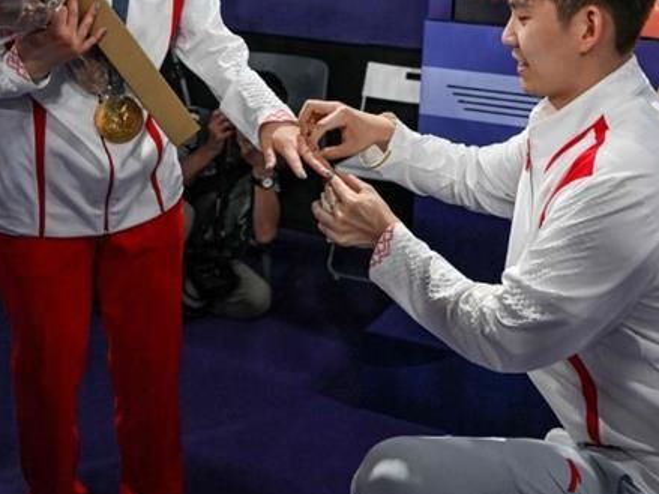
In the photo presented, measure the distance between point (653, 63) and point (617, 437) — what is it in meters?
1.85

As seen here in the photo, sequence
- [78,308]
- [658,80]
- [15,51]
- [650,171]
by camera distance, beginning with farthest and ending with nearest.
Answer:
1. [658,80]
2. [78,308]
3. [15,51]
4. [650,171]

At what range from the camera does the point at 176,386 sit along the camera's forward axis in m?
2.29

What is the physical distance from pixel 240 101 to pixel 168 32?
23cm

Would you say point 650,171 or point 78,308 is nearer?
point 650,171

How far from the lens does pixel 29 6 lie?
1677mm

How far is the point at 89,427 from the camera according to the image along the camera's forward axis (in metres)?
3.17

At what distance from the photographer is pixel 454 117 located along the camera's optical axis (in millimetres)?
3504

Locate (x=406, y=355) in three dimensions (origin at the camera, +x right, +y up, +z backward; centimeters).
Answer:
(26, -36, -324)

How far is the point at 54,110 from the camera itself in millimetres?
1951

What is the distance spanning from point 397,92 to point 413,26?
324 mm

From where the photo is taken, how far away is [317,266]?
4.45m

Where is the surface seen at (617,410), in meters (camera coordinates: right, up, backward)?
(0.51, -0.29, -1.70)

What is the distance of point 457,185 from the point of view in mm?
2160

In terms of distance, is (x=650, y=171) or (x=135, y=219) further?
(x=135, y=219)

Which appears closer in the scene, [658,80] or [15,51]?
[15,51]

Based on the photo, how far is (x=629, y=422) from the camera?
1.68m

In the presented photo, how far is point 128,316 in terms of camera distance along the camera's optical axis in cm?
217

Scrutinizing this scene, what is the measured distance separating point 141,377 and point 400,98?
2335mm

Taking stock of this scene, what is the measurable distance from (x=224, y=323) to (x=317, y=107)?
1885 mm

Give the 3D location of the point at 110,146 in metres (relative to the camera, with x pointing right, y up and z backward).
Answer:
(-0.46, 0.21, -2.00)

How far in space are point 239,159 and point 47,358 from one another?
66.9 inches

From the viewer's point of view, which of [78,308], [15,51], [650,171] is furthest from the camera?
[78,308]
